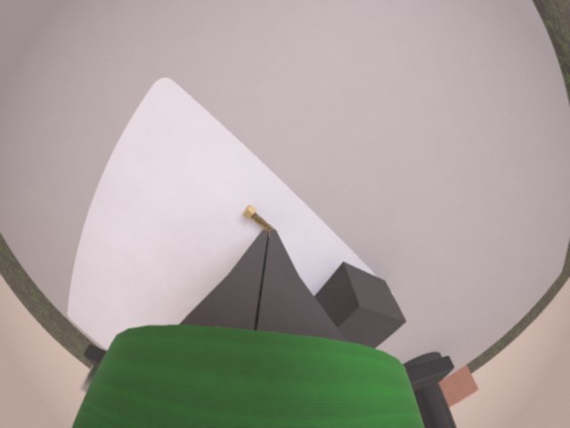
The Euclidean distance from the cube at (360, 306) to the bolt at (256, 218) measures 8 cm.
The Euclidean distance from pixel (246, 127) to pixel (354, 14) measures 10 cm.
The Euclidean distance from pixel (411, 300) to pixel (99, 106) measures 30 cm.
